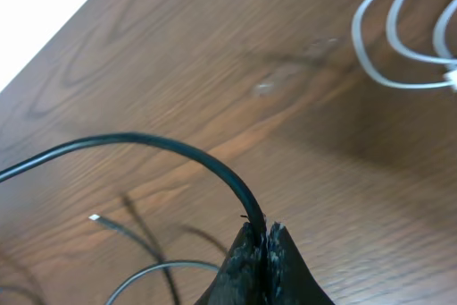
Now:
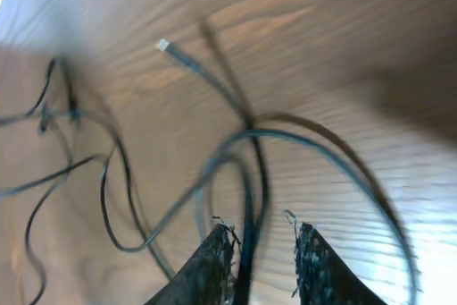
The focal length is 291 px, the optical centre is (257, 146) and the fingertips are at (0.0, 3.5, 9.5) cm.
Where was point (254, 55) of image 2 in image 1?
[161, 215]
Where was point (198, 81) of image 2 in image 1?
[122, 238]
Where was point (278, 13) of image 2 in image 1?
[172, 188]
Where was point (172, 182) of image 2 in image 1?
out of view
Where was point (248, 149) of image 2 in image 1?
[161, 281]
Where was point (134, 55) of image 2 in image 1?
[65, 225]
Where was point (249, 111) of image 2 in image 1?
[162, 254]
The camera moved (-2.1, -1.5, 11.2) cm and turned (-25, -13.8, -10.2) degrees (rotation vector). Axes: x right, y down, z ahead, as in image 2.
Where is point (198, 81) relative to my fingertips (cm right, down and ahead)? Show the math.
In image 1: (122, 238)
Lens distortion: small
Without the rotation = (122, 238) rotated by (25, 13.8, 10.2) degrees = (201, 89)
Disparity in y = 89 - 81 = 8 px, too small to triangulate
Estimated depth ≈ 23.0 cm
Right of the camera = (x - centre x) * depth / focal length = (198 - 257) * 23.0 / 291 = -4.7 cm
Down from the camera = (y - centre y) * depth / focal length = (81 - 146) * 23.0 / 291 = -5.1 cm
Offset = (right, down, depth) - fingertips = (-4.7, -5.1, 23.0) - (0.0, 3.5, 9.5) = (-4.7, -8.6, 13.5) cm
Between the fingers? no
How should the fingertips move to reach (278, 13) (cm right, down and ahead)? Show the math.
In image 1: (172, 188)
Lens distortion: small
Without the rotation = (172, 188) rotated by (25, 13.8, 10.2) degrees = (249, 49)
Disparity in y = 49 - 13 = 36 px
Pixels from centre = 49 - 146 = -97 px
Depth = (focal length * move down - pixels from centre * move ahead) / disparity = (291 * (-1.5) - (-97) * 11.2) / 36 = (-436.5 - (-1086.4)) / 36 = 649.9 / 36 = 18.1 cm
Right of the camera = (x - centre x) * depth / focal length = (278 - 257) * 18.1 / 291 = 1.3 cm
Down from the camera = (y - centre y) * depth / focal length = (13 - 146) * 18.1 / 291 = -8.3 cm
Offset = (right, down, depth) - fingertips = (1.3, -8.3, 18.1) - (0.0, 3.5, 9.5) = (1.3, -11.8, 8.6) cm
Between the fingers? no
